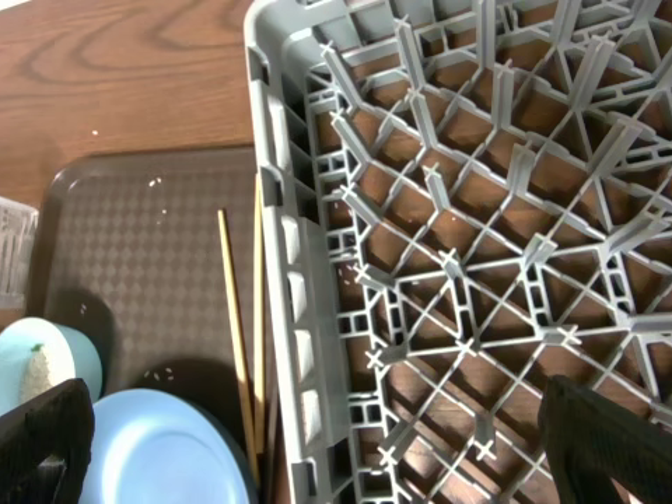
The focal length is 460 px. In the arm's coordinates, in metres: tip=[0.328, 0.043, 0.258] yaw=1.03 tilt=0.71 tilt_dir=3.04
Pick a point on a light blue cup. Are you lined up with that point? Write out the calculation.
Light blue cup: at (30, 333)
Going straight down, the gripper lands at: (441, 366)
Offset right in the picture: about -0.375 m
Offset up in the picture: about 0.024 m
Picture right, in the arm's axes = (cos(yaw), sin(yaw)) = (cos(1.03), sin(1.03)) = (0.515, 0.857)
Picture up, in the arm's axes = (-sin(yaw), cos(yaw)) = (-0.857, 0.515)
Move = offset right * picture right + offset up * picture up = -0.375 * (0.515, 0.857) + 0.024 * (-0.857, 0.515) = (-0.214, -0.309) m
New position = tip + move = (0.328, 0.043) + (-0.214, -0.309) = (0.114, -0.266) m
Length of the move = sqrt((-0.214)^2 + (-0.309)^2) = 0.376 m
Lined up (within 0.02 m)? 0.376 >= 0.02, so no
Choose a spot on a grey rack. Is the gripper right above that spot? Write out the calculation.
Grey rack: at (598, 102)
Going straight down, the gripper lands at: (441, 366)
Offset right in the picture: about 0.119 m
Offset up in the picture: about 0.183 m
Picture right, in the arm's axes = (cos(yaw), sin(yaw)) = (cos(1.03), sin(1.03)) = (0.515, 0.857)
Picture up, in the arm's axes = (-sin(yaw), cos(yaw)) = (-0.857, 0.515)
Move = offset right * picture right + offset up * picture up = 0.119 * (0.515, 0.857) + 0.183 * (-0.857, 0.515) = (-0.096, 0.196) m
New position = tip + move = (0.328, 0.043) + (-0.096, 0.196) = (0.232, 0.239) m
Length of the move = sqrt((-0.096)^2 + 0.196^2) = 0.218 m
Lined up (within 0.02 m)? 0.218 >= 0.02, so no
